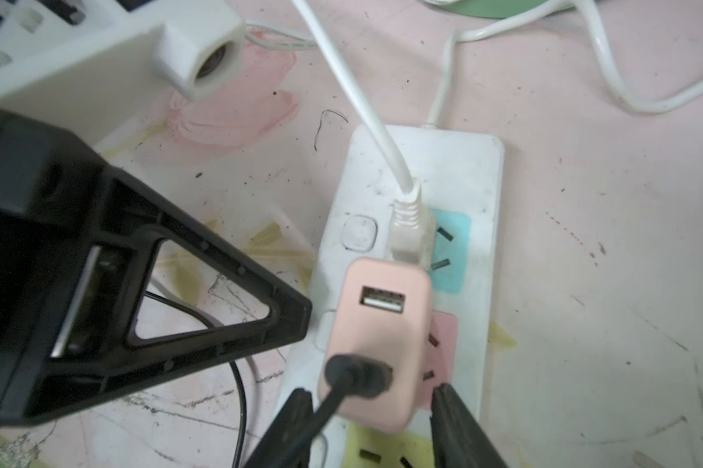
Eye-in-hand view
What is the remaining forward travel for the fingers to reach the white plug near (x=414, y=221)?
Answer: 43 millimetres or so.
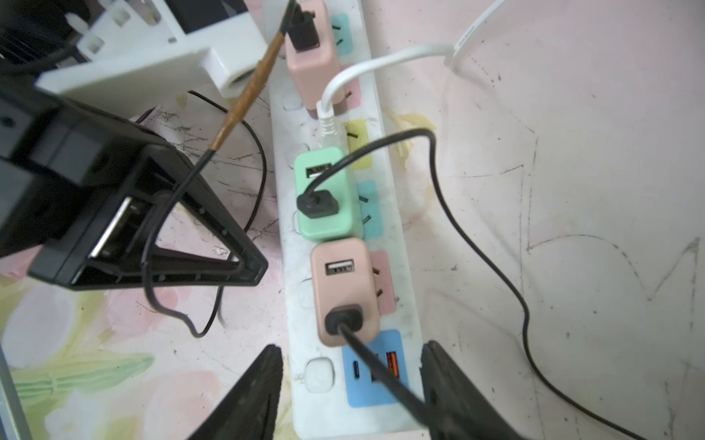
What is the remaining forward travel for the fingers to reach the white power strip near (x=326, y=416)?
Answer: 13 millimetres or so.
